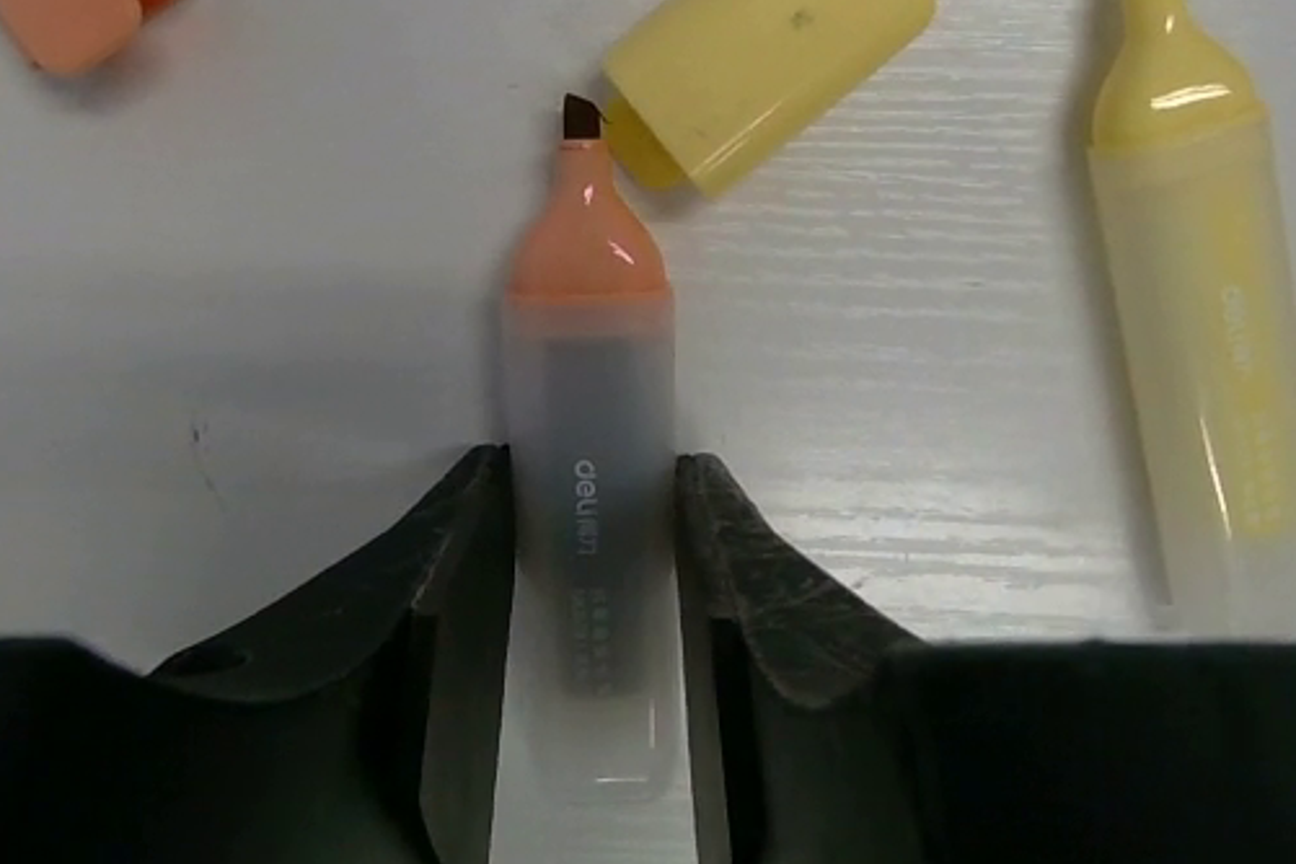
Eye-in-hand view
> Compute the depth of the yellow marker at (1183, 146) in camera coordinates. (in inches) Answer in JSON.
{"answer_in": 5.2}
> Would the orange marker at (591, 301) make it through a 0.4 in-wide passage? Answer in JSON.
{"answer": false}
> The orange marker at (591, 301) is how far from the camera? (in inches) Answer in JSON.
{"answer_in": 5.3}
> wondering how long the orange marker at (591, 301) is
(in inches) Answer in JSON.
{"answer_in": 4.1}
